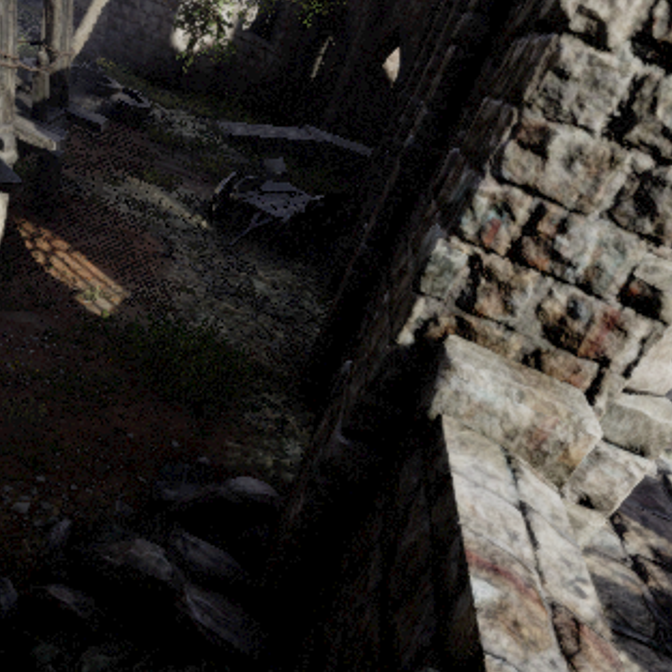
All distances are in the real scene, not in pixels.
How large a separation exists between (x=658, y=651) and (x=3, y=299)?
28.2 feet

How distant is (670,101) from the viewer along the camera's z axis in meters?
3.82

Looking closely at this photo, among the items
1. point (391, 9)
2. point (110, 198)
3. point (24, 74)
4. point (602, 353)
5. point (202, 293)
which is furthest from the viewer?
point (391, 9)

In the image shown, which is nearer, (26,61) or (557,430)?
(557,430)

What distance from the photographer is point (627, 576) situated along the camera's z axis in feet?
16.9

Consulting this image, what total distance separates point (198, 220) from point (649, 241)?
12.9 meters

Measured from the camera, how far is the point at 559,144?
390cm

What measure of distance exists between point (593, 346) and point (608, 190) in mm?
822

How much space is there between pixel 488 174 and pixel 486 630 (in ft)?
8.23

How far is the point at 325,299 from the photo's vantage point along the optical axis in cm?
1410

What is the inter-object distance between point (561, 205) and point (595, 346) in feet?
2.66

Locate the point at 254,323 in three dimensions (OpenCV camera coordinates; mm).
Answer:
(-1455, -136, 11855)

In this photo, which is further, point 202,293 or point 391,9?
point 391,9

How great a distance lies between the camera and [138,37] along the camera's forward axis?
30285 millimetres

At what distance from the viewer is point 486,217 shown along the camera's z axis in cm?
402

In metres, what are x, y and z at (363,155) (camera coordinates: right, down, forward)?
(0.68, -6.11, 27.05)

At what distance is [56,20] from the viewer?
11.4 metres

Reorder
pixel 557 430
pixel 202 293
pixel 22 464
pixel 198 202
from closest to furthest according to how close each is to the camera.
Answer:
1. pixel 557 430
2. pixel 22 464
3. pixel 202 293
4. pixel 198 202

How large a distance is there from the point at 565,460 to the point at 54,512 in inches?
176

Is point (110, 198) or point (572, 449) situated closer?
point (572, 449)

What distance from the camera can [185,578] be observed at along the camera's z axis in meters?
5.06

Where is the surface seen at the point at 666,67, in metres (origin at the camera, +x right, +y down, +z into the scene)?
(1.45, -1.15, 3.78)

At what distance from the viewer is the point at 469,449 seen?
3.48 meters
